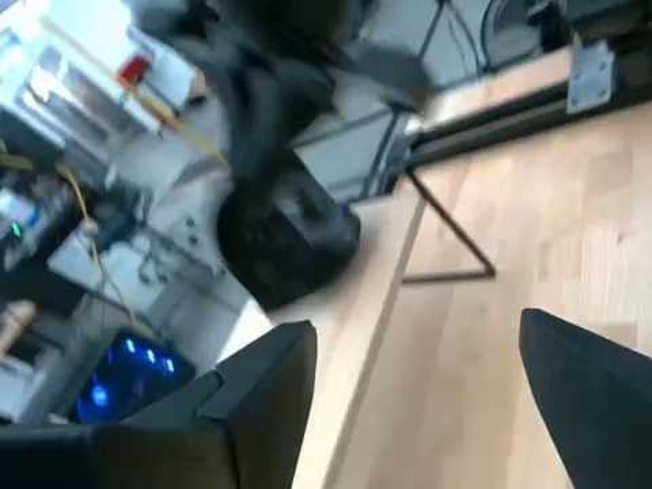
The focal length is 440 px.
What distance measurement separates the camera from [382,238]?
0.40m

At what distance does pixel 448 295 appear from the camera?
498mm

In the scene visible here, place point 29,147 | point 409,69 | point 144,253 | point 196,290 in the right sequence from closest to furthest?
point 409,69 < point 29,147 < point 196,290 < point 144,253

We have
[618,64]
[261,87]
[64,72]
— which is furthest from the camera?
[64,72]

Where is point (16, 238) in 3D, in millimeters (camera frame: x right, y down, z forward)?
(-1604, -31, 2468)

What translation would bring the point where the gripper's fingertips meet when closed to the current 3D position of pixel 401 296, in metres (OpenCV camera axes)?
(0.074, 0.046, 0.443)

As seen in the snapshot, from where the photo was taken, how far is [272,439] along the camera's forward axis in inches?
3.01

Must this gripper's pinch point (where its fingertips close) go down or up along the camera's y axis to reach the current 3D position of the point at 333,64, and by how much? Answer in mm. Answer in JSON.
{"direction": "up", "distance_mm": 115}

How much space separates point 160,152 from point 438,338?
5.29m

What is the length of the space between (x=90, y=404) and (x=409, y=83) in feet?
8.00

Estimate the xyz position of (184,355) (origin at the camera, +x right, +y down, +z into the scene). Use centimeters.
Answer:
(-82.8, 65.5, 268.8)

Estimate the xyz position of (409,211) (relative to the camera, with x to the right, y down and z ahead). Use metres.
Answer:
(0.076, -0.030, 0.392)

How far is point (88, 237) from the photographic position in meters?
2.94

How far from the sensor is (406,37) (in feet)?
10.48

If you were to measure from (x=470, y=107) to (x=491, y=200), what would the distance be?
8.18 inches

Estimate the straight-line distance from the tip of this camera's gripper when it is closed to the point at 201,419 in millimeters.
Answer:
61

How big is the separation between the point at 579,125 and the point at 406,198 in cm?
28.1

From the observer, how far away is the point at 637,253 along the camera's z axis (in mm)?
373

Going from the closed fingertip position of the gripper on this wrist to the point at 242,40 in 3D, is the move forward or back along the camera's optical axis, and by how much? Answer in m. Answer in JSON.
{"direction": "forward", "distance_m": 0.137}

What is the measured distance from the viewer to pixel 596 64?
1.698 ft

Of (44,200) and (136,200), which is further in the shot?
(136,200)

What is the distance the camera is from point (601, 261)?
39.2 centimetres

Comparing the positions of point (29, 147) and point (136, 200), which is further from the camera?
point (136, 200)

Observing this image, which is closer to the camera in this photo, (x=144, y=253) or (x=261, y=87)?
(x=261, y=87)

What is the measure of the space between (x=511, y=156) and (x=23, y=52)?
17.051ft

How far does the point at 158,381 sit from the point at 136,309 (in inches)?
49.58

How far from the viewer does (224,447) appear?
0.06 m
